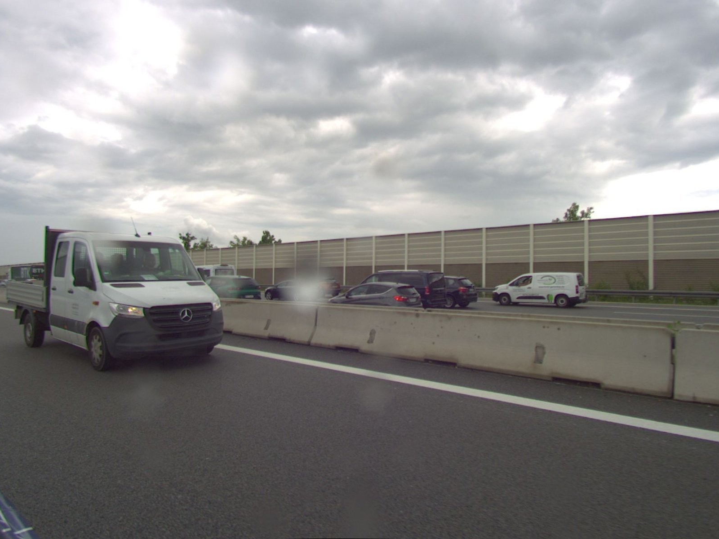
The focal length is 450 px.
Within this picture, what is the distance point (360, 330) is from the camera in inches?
330

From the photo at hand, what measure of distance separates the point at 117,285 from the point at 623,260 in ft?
109

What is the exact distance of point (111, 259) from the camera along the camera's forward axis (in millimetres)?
10860

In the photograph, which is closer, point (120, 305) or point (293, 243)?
point (120, 305)

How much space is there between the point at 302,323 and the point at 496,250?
1258 inches

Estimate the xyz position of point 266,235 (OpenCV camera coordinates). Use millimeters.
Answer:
(-16222, -5784, 77402)

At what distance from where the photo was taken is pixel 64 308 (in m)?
8.53

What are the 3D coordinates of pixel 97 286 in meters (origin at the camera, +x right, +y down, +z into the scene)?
(-5.31, 0.34, 8.88)

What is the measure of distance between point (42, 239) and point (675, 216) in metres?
35.4

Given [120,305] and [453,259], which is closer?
[120,305]

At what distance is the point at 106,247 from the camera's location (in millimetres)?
10137

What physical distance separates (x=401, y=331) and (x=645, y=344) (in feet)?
11.7

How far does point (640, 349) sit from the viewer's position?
5.66m

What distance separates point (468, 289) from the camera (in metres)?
22.6

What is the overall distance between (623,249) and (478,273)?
10895 mm

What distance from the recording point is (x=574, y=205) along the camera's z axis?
4514 centimetres

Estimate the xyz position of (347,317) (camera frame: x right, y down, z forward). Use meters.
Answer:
(-0.24, 0.91, 8.72)

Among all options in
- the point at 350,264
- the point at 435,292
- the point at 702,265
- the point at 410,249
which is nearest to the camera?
the point at 435,292

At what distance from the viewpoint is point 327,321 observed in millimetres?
9024

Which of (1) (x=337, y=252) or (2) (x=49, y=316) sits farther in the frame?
(1) (x=337, y=252)

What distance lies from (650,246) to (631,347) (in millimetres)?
30908

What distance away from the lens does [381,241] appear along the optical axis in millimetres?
46319

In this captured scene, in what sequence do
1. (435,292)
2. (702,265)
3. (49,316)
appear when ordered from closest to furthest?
(49,316), (435,292), (702,265)
